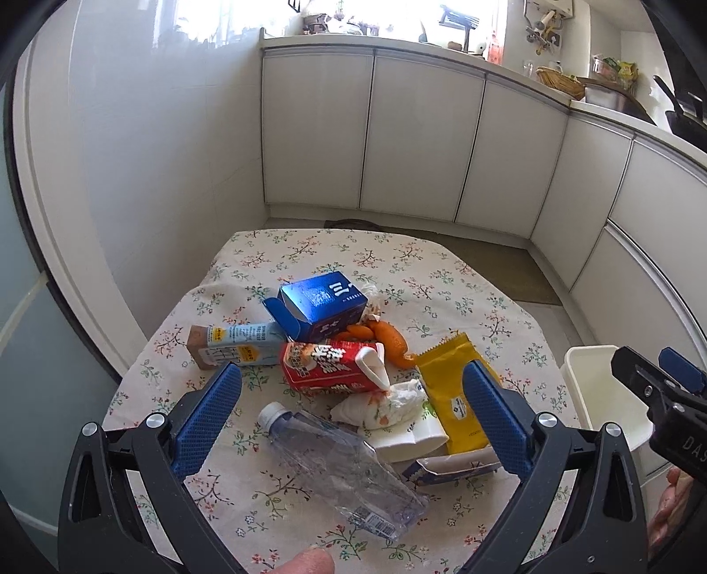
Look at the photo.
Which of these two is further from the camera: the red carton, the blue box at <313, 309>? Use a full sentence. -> In terms of distance to the camera, between the red carton and the blue box at <313, 309> the larger belongs to the blue box.
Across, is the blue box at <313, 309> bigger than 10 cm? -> no
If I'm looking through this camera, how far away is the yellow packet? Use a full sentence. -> The photo places the yellow packet at a depth of 25 cm.
